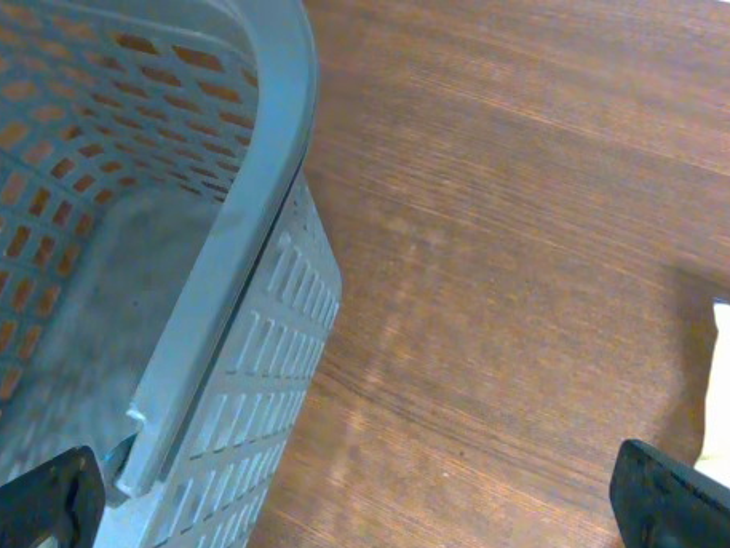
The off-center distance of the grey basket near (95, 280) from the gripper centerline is 0.227 meters to the left.
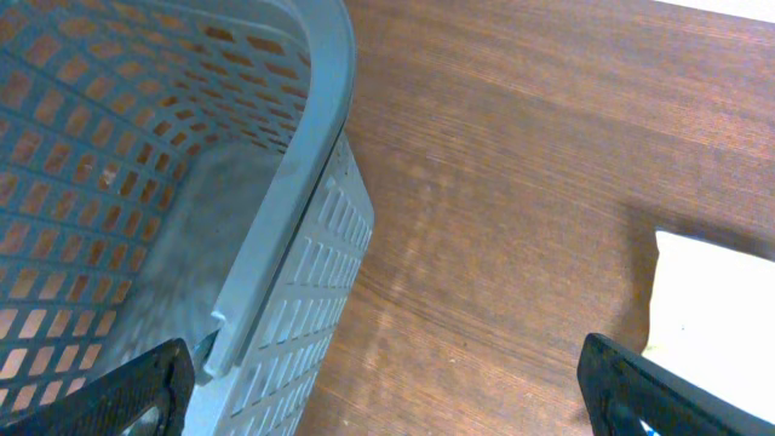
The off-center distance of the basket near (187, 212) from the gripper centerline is 0.227 meters to the left.
